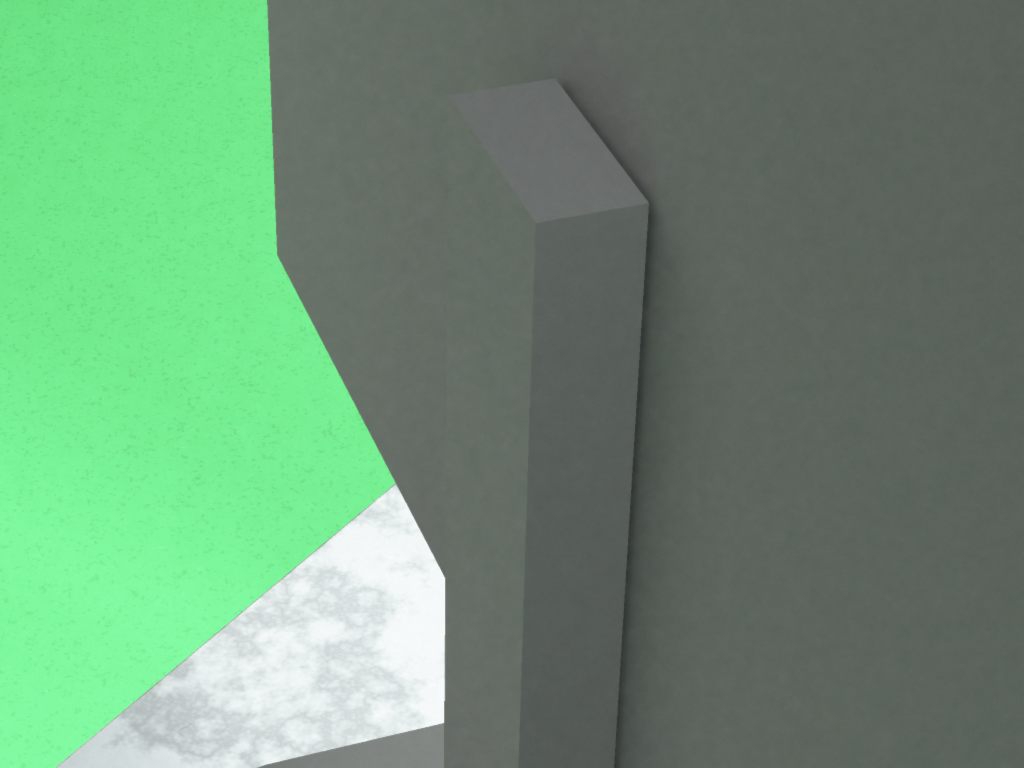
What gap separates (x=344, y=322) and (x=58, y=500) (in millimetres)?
1137

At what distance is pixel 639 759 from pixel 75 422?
56.20 inches

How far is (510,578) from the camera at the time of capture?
58.8cm

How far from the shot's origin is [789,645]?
0.505m

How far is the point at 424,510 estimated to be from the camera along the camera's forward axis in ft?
2.494

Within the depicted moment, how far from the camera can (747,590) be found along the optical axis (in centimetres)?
52.1

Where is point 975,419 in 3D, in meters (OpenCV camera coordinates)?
(0.074, 0.006, 0.411)

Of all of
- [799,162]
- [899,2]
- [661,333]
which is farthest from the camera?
[661,333]

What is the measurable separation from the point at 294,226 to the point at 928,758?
1.461ft

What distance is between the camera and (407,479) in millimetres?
773

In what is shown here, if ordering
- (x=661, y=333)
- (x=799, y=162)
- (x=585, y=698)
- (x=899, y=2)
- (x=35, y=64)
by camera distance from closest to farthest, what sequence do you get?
(x=899, y=2), (x=799, y=162), (x=661, y=333), (x=585, y=698), (x=35, y=64)

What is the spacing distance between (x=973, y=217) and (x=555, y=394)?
16.6 cm

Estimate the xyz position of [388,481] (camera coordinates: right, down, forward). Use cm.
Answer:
(-9.3, 7.4, 193.5)

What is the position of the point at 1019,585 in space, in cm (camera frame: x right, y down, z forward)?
(8.1, 3.2, 40.7)

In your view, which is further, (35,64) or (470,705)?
(35,64)

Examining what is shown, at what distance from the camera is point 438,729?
0.788 metres

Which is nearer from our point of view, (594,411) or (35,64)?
(594,411)

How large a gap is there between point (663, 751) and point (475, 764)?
0.076m

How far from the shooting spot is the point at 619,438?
0.563 metres

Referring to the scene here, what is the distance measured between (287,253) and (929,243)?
48.2cm

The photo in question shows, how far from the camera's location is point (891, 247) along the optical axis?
428mm

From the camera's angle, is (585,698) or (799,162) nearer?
(799,162)

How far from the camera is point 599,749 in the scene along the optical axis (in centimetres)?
61.9
